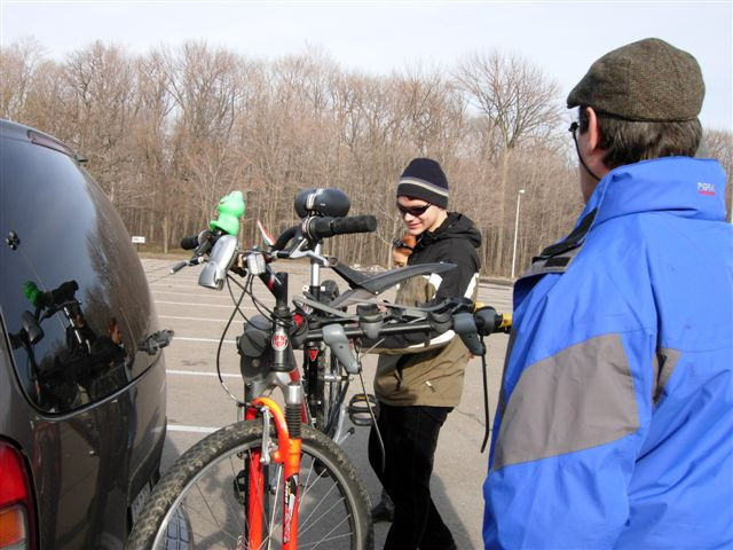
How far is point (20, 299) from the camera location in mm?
1588

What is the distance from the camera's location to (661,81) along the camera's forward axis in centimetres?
127

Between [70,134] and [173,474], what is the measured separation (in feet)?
133

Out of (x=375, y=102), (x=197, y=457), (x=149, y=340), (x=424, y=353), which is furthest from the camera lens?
(x=375, y=102)

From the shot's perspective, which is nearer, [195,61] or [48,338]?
[48,338]

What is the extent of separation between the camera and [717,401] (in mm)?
1152

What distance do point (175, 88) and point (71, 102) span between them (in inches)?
390

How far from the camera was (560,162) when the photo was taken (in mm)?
45281

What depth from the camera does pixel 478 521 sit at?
3941 mm

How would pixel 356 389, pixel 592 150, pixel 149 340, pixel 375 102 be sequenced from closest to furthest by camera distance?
pixel 592 150 < pixel 149 340 < pixel 356 389 < pixel 375 102

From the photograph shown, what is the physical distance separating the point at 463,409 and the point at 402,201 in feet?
12.6

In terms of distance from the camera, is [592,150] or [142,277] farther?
[142,277]

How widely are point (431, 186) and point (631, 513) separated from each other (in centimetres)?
214

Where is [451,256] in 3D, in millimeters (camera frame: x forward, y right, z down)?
(2977, 397, -88)

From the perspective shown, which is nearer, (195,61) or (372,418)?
(372,418)

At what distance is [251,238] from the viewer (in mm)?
39031

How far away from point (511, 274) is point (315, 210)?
135ft

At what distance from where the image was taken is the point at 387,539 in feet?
9.77

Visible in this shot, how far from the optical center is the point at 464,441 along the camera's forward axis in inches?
217

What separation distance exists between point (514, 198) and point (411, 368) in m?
42.3

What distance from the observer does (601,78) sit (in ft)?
4.35

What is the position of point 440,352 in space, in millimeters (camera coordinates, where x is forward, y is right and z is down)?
(3037, 351, 367)

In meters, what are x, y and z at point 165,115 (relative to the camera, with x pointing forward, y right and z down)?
(48.75, -15.33, -12.18)
